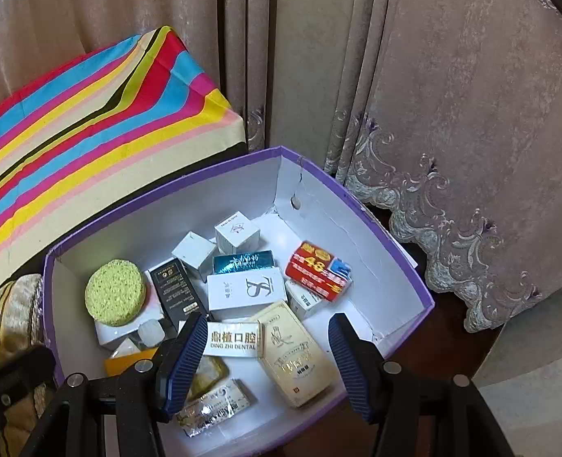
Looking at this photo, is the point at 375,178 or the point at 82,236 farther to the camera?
the point at 375,178

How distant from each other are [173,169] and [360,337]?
300 mm

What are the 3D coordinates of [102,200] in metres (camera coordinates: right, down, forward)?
(-0.205, -0.037, 0.237)

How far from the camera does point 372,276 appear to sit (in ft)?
0.833

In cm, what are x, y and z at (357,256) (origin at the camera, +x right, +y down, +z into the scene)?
(8.4, 3.0, 26.7)

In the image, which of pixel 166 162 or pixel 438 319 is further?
pixel 438 319

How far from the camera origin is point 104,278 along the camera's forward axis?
226mm

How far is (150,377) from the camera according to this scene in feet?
0.199

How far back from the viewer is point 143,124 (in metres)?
0.354

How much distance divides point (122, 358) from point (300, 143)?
922 mm

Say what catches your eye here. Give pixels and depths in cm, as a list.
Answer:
- bright striped cloth [66, 131]: 36.7 cm
- cream carton [295, 356]: 20.7 cm
- black carton [176, 290]: 24.9 cm
- green round sponge [115, 292]: 22.0 cm
- red pack [318, 276]: 25.1 cm
- purple box [426, 295]: 18.8 cm

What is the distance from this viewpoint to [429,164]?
700 millimetres

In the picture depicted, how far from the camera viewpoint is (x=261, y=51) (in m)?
0.576

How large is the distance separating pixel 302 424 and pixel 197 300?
0.166m

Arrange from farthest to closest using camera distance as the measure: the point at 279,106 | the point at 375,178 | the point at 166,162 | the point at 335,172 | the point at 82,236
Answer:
the point at 335,172 → the point at 375,178 → the point at 279,106 → the point at 166,162 → the point at 82,236

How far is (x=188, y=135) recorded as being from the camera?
0.325 m

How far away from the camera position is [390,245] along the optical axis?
0.724 feet

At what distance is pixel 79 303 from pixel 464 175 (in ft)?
2.983
